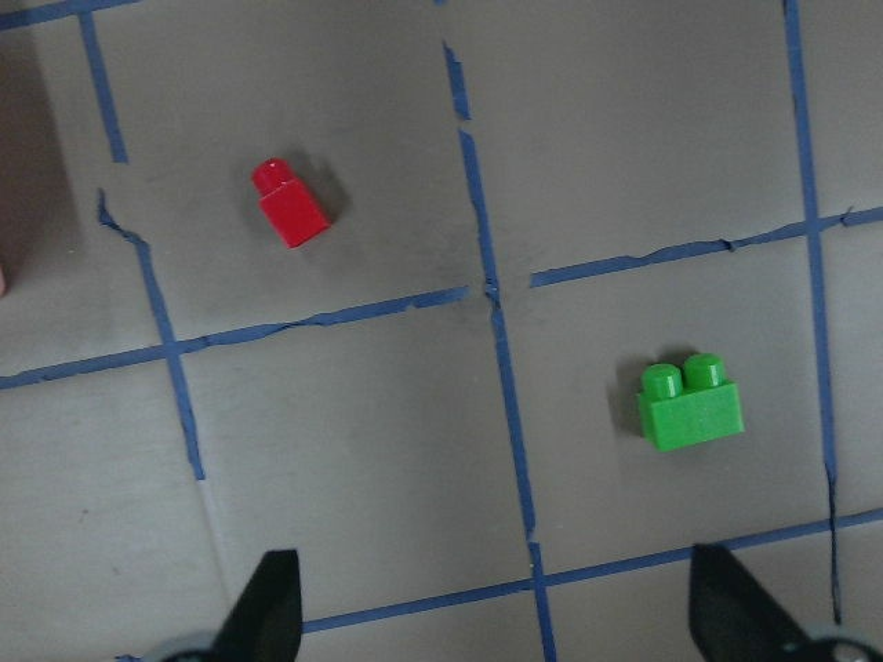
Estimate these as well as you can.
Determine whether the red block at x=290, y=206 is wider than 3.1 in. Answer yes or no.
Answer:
No
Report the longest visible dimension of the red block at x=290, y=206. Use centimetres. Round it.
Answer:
6 cm
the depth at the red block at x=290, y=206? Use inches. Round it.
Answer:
17 in
